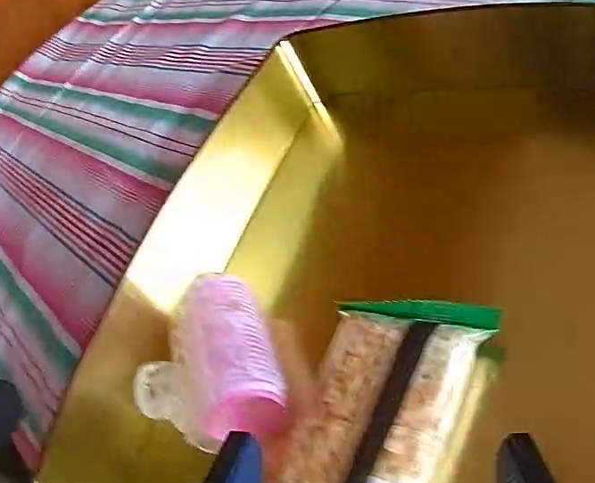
farther from camera (the pink ridged plastic case located at (236, 353) vs the cracker packet located at (379, 442)) ... The pink ridged plastic case
the pink ridged plastic case located at (236, 353) ↔ the cracker packet located at (379, 442) distance ... 6.3 centimeters
camera depth of the surface at (47, 233) ... 40.3 centimeters
the surface at (273, 154) depth estimate ... 30.6 centimeters
